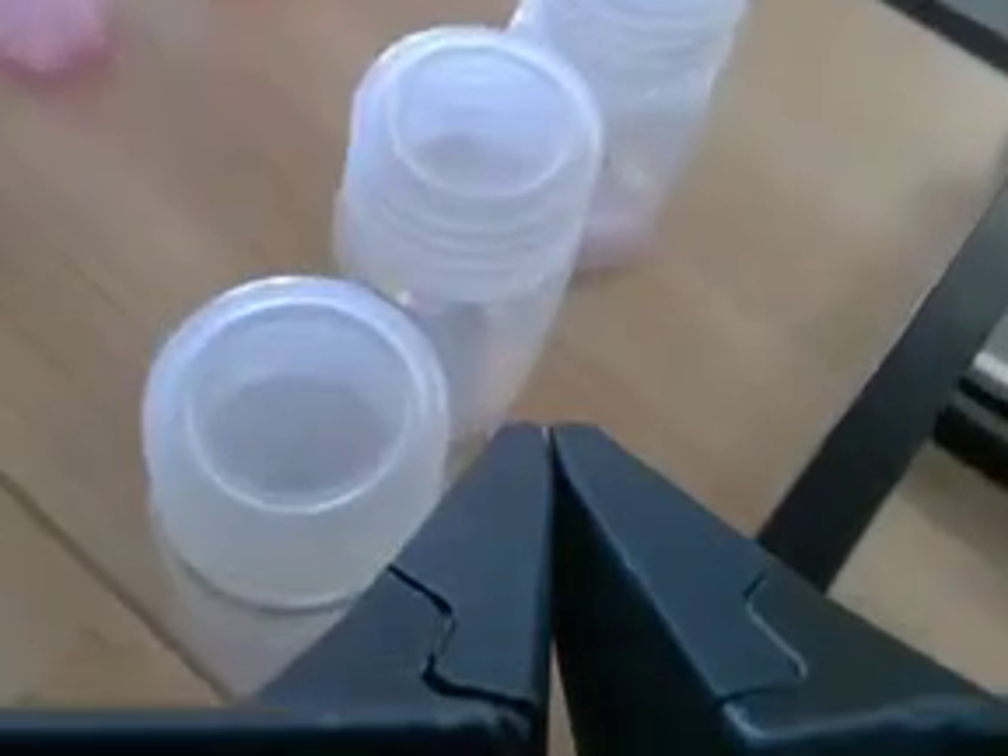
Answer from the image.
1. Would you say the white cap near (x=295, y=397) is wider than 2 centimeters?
yes
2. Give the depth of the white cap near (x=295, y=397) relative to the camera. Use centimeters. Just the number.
12.9
